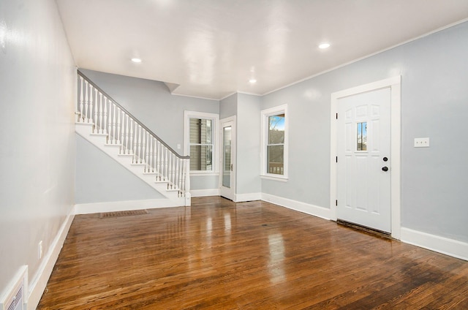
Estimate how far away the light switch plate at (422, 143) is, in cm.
308.7
